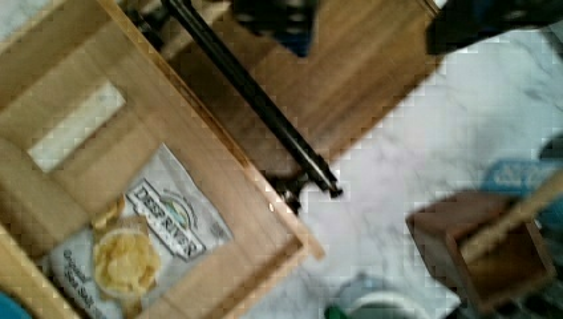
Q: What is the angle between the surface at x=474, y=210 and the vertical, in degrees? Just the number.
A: 2
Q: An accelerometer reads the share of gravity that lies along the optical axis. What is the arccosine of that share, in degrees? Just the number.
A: 1
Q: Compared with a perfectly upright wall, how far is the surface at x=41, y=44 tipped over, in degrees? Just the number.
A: 2
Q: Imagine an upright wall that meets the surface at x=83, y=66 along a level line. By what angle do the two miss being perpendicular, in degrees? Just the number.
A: 1
